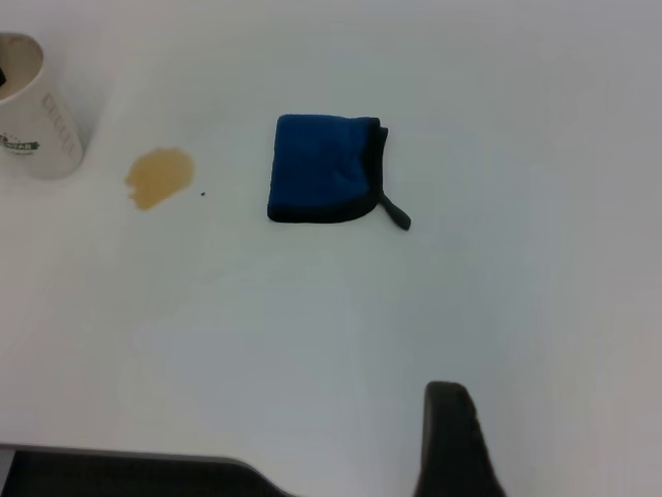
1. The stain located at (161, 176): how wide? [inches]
2.6 in
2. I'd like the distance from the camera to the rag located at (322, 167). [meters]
0.597 m
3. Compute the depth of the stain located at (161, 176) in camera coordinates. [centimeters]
60.8 cm
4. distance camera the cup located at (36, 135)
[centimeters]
55.2 cm
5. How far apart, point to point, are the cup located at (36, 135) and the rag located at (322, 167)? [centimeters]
25.3 cm
